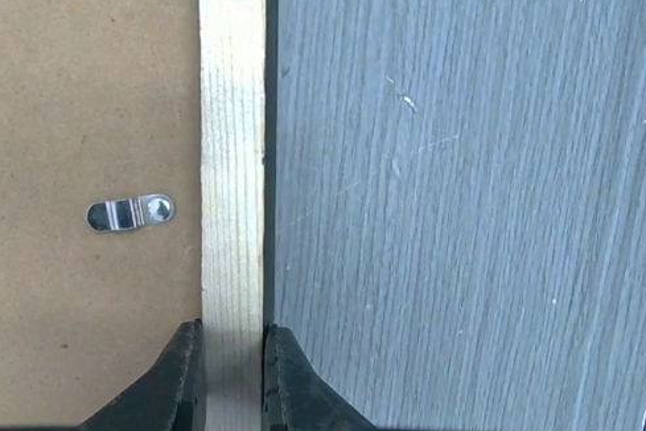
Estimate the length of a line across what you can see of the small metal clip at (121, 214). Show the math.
Real size ~ 3.4 cm
Endpoints: (86, 220), (174, 207)
Size in the image = sqrt((174 - 86)**2 + (220 - 207)**2) = 89 px
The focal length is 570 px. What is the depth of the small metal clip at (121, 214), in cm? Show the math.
Depth = focal length * real size / size in the image = 570 * 3.4 / 89 = 21.8 cm
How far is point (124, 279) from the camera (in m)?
0.219
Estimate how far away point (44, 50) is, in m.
0.205
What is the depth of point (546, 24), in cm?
21.3
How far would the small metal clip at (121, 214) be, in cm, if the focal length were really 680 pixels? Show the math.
Depth = focal length * real size / size in the image = 680 * 3.4 / 89 = 26.0 cm
